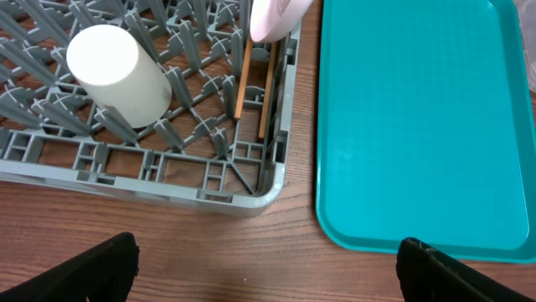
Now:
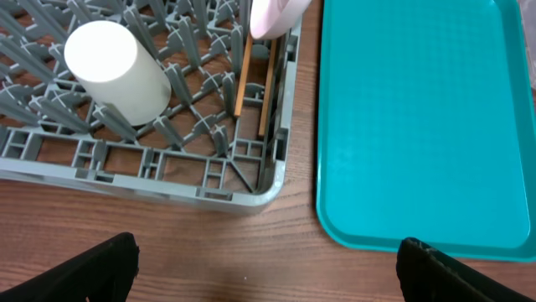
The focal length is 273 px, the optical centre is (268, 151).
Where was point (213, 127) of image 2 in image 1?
[213, 130]
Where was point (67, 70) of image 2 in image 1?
[69, 73]
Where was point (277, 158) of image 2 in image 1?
[277, 160]
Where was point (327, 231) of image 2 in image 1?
[326, 233]
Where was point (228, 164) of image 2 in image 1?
[228, 166]
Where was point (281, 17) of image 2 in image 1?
[281, 20]
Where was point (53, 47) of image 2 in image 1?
[55, 50]
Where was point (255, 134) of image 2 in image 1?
[254, 137]
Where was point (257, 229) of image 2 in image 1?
[257, 231]
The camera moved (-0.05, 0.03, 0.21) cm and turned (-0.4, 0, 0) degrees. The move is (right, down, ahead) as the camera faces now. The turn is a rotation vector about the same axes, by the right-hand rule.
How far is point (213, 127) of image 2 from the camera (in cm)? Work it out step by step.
Match in image 1: (213, 130)
Lens distortion: small
With the camera's turn undone = (213, 130) rotated by (0.4, 0, 0) degrees = (213, 128)
Shift in y = 128 - 127 = 1 px, too small to triangulate
Estimated depth: about 33.3 cm
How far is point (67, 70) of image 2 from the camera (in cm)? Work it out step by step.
Match in image 1: (69, 73)
Lens distortion: small
With the camera's turn undone = (69, 73) rotated by (0.4, 0, 0) degrees = (69, 71)
Shift in x = 69 - 67 = 2 px, too small to triangulate
Estimated depth: about 31.8 cm
